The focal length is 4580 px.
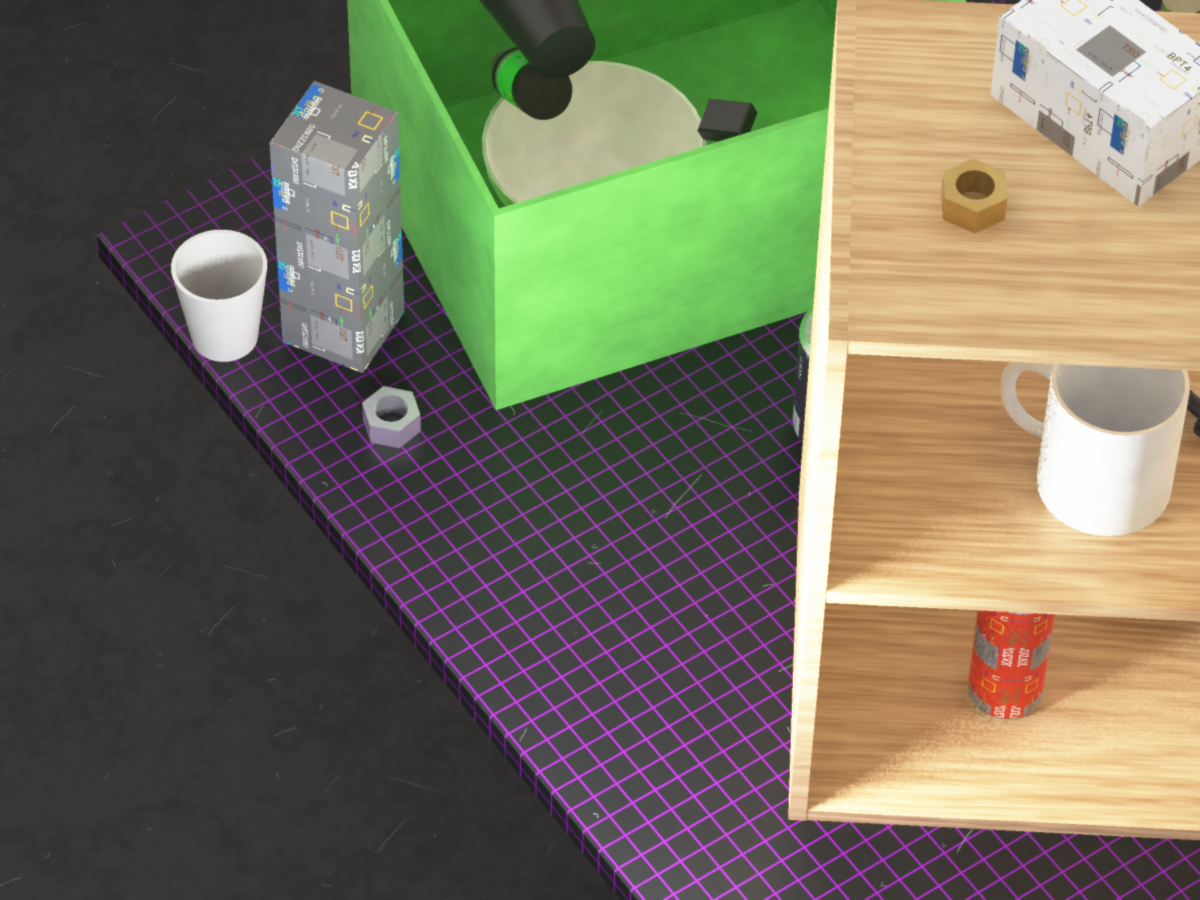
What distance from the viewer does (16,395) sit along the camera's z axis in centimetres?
451.4

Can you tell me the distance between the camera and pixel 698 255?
3367 mm

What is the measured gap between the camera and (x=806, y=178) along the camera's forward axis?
3.348 metres

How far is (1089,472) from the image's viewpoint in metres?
2.962

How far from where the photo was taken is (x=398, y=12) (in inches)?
137.32

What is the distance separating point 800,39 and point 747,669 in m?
0.614

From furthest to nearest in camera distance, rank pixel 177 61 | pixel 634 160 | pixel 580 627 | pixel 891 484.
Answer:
pixel 177 61
pixel 634 160
pixel 580 627
pixel 891 484

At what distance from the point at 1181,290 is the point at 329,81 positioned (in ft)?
6.873

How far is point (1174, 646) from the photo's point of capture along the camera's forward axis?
3271mm

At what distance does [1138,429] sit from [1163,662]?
0.274m

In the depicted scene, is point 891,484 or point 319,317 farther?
point 319,317

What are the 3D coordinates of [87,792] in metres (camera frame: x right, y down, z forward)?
(-0.473, 0.316, 4.227)

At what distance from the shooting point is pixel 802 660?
119.64 inches

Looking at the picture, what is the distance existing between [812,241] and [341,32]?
1503mm

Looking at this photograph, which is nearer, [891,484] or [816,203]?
[891,484]

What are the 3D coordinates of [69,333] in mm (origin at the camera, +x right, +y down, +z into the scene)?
(-529, -116, 4564)

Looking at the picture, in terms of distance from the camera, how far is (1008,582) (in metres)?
2.984
